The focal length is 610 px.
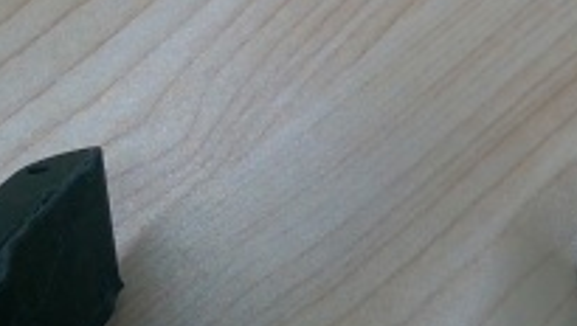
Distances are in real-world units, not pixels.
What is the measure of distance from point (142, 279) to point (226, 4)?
6.3cm

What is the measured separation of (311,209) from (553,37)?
0.065 meters

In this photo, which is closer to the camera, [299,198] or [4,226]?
[4,226]

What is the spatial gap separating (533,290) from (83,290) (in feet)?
0.244

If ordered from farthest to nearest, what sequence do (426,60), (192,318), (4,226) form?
(426,60) > (192,318) > (4,226)

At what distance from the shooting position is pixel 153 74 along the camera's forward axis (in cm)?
12.7

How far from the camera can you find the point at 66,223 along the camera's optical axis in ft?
0.266

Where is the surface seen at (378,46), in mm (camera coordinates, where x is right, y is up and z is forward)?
(19, 24, 129)

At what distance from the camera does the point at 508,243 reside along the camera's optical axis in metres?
0.109

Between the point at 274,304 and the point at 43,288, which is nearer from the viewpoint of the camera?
the point at 43,288

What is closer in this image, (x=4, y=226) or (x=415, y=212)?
(x=4, y=226)

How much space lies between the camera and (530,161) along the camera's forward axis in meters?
0.116

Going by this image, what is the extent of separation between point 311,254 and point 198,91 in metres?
0.041

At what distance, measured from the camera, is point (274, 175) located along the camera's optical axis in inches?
4.56

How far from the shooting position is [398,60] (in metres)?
0.128

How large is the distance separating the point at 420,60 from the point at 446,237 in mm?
39

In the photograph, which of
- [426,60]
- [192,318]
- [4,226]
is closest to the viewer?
[4,226]

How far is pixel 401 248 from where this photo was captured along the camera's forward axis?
10.8cm

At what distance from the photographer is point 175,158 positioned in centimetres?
11.8

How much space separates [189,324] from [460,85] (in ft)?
0.232

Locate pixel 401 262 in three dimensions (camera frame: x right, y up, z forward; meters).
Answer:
(0.020, -0.018, 0.107)

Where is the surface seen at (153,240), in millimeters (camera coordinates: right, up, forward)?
(-24, -14, 110)

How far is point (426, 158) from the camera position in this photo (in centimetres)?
11.7
